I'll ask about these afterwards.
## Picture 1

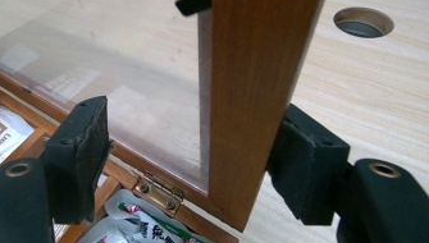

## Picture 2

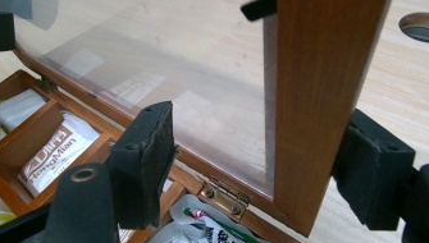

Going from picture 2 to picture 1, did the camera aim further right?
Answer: yes
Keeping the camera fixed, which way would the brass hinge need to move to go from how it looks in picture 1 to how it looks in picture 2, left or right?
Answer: right
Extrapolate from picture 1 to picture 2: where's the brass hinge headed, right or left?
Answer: right
